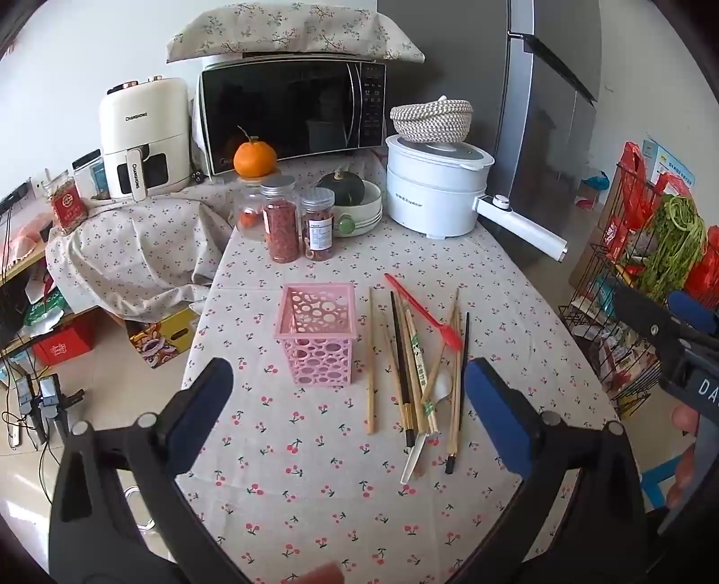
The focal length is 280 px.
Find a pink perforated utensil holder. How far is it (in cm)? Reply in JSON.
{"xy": [310, 351], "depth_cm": 26.4}
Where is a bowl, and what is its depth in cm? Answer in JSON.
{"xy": [350, 219], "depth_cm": 46.9}
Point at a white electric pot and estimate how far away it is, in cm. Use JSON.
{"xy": [435, 183], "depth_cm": 47.1}
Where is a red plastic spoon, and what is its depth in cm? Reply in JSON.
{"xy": [450, 335], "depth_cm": 34.7}
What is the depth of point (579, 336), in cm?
44.5
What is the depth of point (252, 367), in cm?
32.6
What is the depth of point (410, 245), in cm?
53.9
